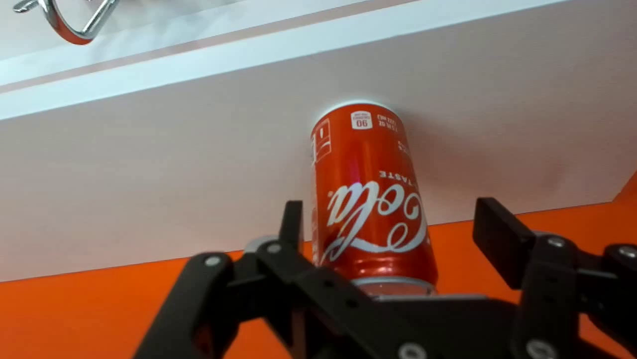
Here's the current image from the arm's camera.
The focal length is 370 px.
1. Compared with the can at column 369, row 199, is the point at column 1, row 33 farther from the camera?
Yes.
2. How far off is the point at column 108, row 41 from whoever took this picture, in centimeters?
68.6 cm.
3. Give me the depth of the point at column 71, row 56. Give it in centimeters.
68.4 cm.
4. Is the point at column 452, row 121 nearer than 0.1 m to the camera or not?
No.
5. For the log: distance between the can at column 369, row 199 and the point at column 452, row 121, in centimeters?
9.3 cm.
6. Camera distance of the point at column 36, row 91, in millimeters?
213 mm.
